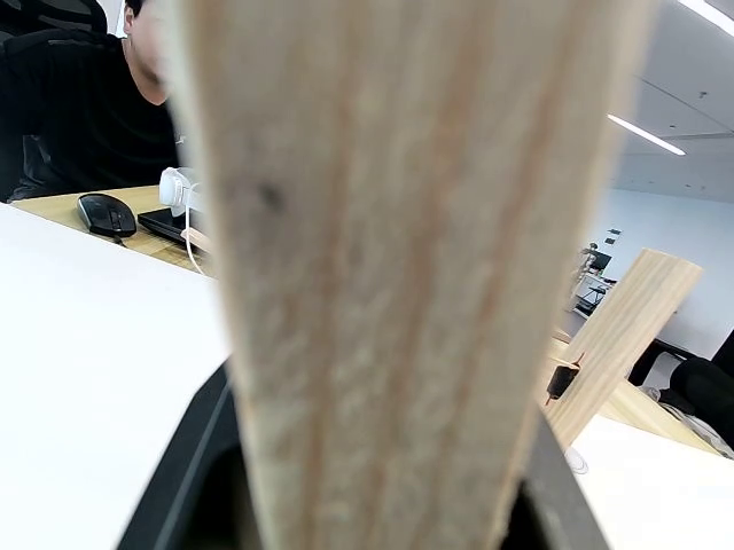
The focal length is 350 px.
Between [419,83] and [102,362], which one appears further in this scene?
[102,362]

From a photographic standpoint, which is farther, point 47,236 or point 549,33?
point 47,236

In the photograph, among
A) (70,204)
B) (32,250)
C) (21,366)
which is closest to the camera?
(21,366)

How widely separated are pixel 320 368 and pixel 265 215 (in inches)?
0.83

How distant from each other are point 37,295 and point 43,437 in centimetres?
16.4

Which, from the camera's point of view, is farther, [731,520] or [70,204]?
[70,204]

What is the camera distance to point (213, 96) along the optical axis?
0.125ft

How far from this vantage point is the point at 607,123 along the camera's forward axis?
39 mm

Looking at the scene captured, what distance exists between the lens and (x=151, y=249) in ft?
1.614

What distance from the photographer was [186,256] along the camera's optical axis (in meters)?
0.514

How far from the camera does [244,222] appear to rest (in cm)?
4.2

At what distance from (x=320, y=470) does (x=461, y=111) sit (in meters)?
0.052

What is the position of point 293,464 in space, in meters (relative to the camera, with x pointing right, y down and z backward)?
(-0.011, 0.027, -0.051)

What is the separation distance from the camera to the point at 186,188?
50.0 centimetres

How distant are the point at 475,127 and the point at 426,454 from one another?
0.044 metres

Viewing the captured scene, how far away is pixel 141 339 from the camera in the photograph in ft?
0.988

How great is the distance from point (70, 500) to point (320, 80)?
236 mm

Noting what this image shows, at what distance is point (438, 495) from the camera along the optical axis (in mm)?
52

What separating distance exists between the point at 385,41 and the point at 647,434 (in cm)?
75.7

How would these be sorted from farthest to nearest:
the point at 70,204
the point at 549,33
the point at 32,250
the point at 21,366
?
the point at 70,204, the point at 32,250, the point at 21,366, the point at 549,33

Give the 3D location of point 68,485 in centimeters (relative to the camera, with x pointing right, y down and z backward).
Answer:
(-15.3, 10.5, -17.8)

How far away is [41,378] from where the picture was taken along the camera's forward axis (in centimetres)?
22.8

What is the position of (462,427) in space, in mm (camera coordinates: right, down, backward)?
(14, 21, -49)
